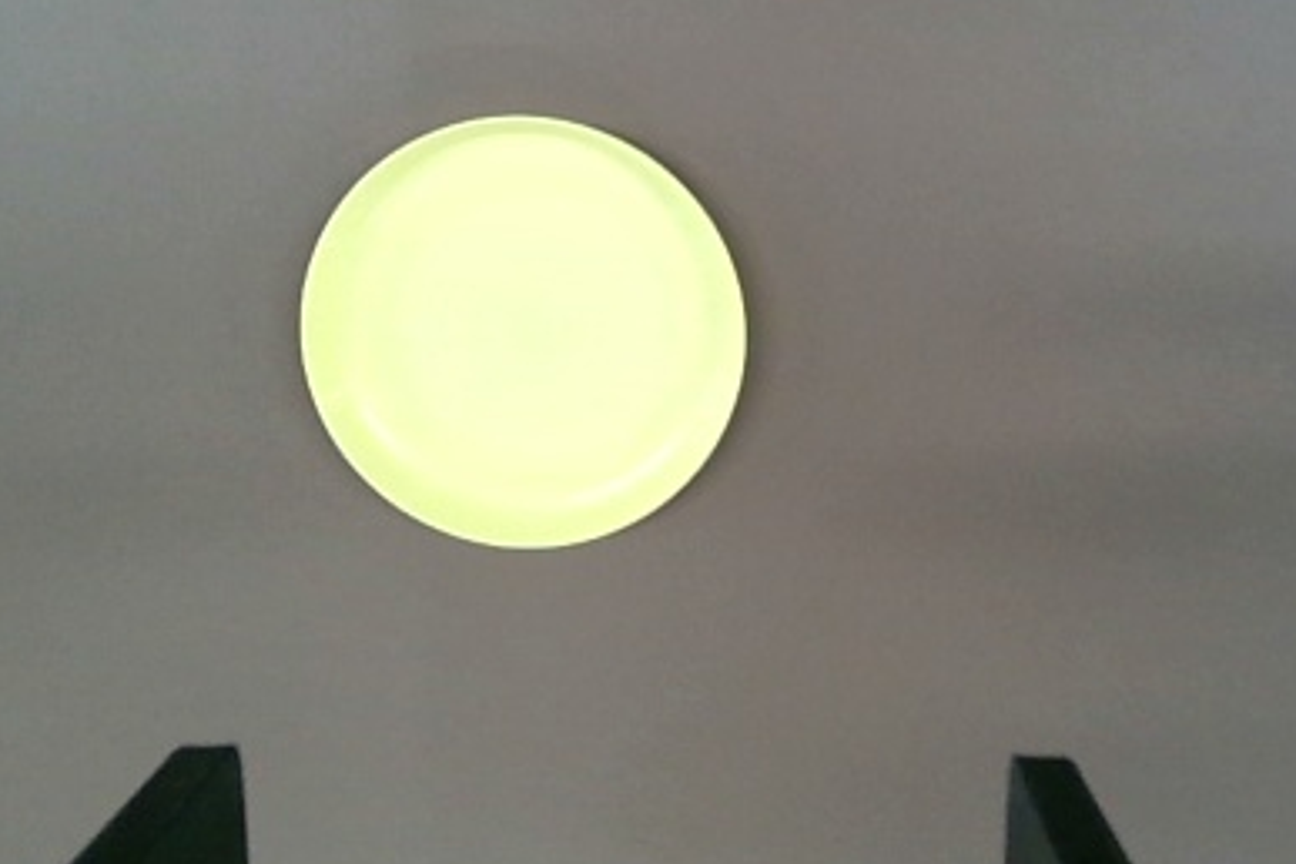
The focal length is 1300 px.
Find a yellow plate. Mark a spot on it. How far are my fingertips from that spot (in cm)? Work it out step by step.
Where the fingertips would meet: at (639, 788), depth ≈ 16.4 cm
Yellow plate: at (524, 333), depth ≈ 55.4 cm
Ahead = object depth - fingertip depth = 55.4 - 16.4 = 39.0 cm
Right of the fingertips ≈ -7.5 cm
Down from the fingertips ≈ -5.3 cm
Distance = sqrt(ahead^2 + right^2 + down^2) = sqrt(39.0^2 + (-7.5)^2 + (-5.3)^2) = 40.1 cm
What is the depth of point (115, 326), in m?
0.555
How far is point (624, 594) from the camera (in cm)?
58.4
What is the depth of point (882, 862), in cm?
61.3
